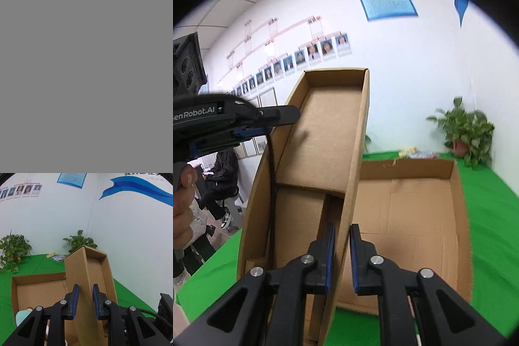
is the surface at (378, 141) more distant from the lens than the surface at (395, 78)
A: No
B: Yes
B
Is the big box at (415, 209) further back in the scene than the seated person at (217, 173)?
A: Yes
B: No
B
Am I right that the surface at (290, 210) is closer to the camera than the surface at (222, 193), or not?
A: No
B: Yes
B
Does the surface at (314, 95) lie farther from the camera than the surface at (229, 217)?
A: Yes
B: No
B
What's the depth of the surface at (235, 185) in this frame?
A: 4.08 m
B: 0.96 m
C: 1.98 m
D: 0.47 m
C
